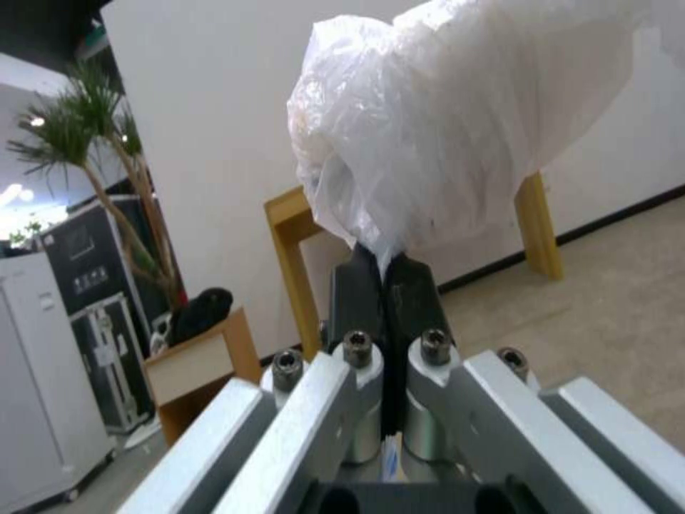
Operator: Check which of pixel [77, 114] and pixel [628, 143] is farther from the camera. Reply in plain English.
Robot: I think pixel [77, 114].
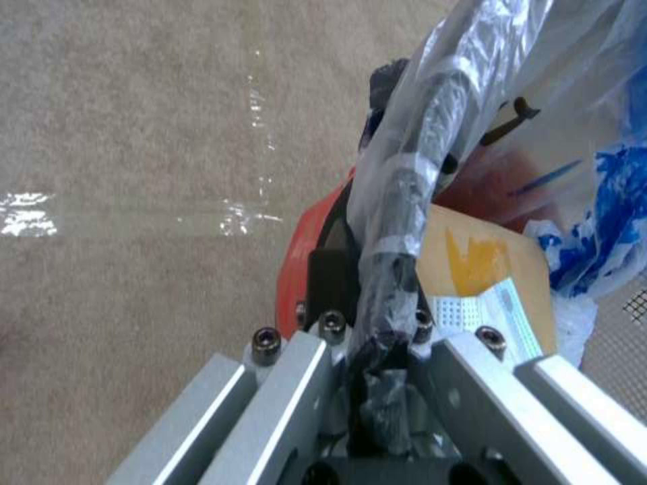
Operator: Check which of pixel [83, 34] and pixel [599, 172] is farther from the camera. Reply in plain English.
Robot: I think pixel [83, 34].
